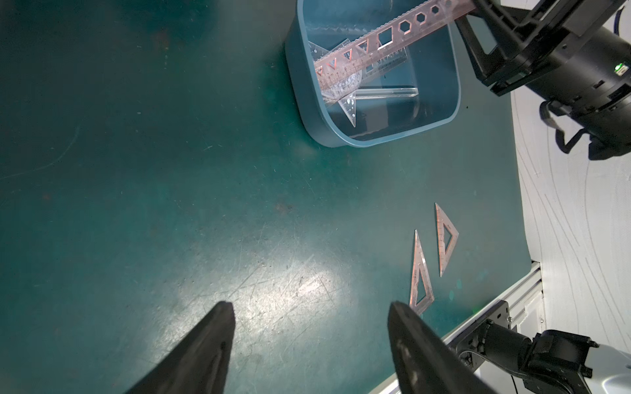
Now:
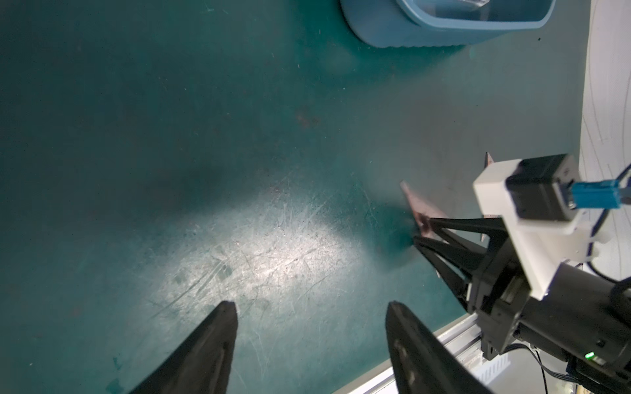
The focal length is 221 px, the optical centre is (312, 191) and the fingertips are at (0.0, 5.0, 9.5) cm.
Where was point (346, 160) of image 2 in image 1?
[316, 232]
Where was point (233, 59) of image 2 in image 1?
[227, 176]
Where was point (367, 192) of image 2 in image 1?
[336, 254]
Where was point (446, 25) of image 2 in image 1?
[377, 142]
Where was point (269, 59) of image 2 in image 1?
[253, 170]
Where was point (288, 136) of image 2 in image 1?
[270, 222]
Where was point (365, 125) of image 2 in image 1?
[330, 203]
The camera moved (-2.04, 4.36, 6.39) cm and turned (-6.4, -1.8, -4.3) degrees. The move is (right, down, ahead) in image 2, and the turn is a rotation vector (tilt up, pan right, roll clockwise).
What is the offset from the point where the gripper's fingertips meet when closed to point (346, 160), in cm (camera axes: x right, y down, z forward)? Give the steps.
Match in image 1: (316, 232)
Lens distortion: small, but non-square pixels can throw off triangulation
Depth by eye ~ 20.8 cm
Right of the camera ~ 3.2 cm
Down from the camera ~ -2.7 cm
Offset = (right, down, depth) - fingertips = (3.2, -2.7, 20.8) - (0.0, 5.0, 9.5) = (3.2, -7.7, 11.3) cm
Would the fingertips close on that exact spot? no
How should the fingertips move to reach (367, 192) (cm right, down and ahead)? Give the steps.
Match in image 1: (336, 254)
Lens distortion: small, but non-square pixels can throw off triangulation
Depth by eye ~ 22.2 cm
Right of the camera = (x - centre x) * depth / focal length = (367 - 312) * 22.2 / 221 = 5.5 cm
Down from the camera = (y - centre y) * depth / focal length = (192 - 191) * 22.2 / 221 = 0.1 cm
Offset = (right, down, depth) - fingertips = (5.5, 0.1, 22.2) - (0.0, 5.0, 9.5) = (5.5, -4.9, 12.7) cm
Would the fingertips close on that exact spot? no
